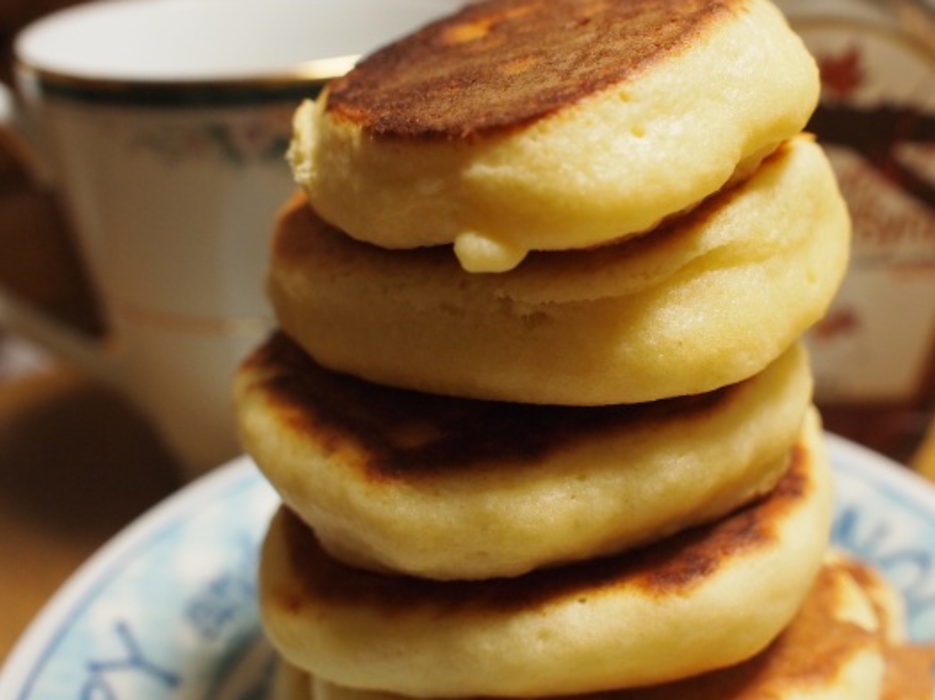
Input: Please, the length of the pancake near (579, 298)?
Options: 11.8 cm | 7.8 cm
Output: 7.8 cm
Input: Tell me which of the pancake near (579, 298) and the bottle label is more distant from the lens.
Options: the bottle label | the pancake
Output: the bottle label
